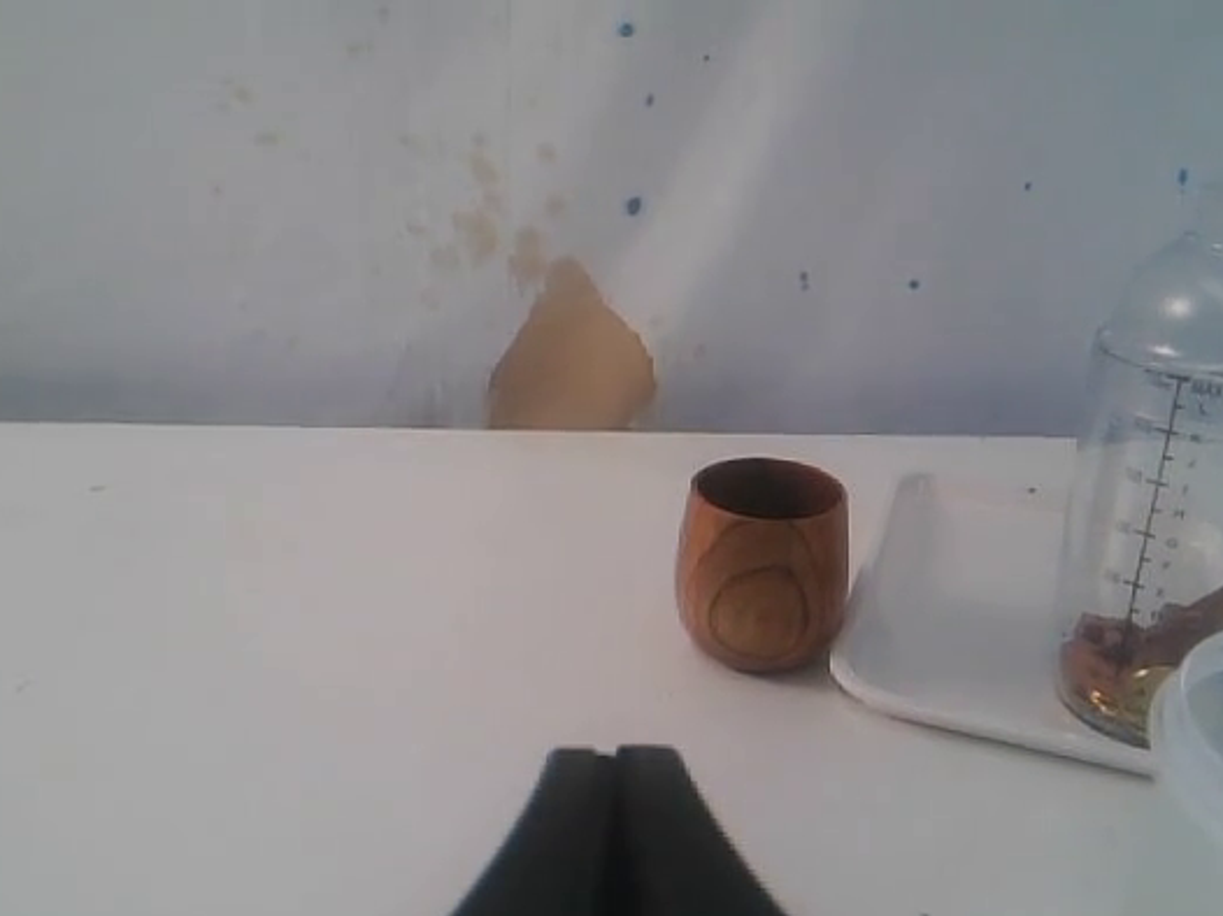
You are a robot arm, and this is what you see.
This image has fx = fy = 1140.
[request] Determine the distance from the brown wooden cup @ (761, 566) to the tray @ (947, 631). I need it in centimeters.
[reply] 9.8 centimetres
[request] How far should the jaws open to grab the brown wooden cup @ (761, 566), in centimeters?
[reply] 6.1 centimetres
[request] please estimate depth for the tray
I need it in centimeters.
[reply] 44.9 centimetres
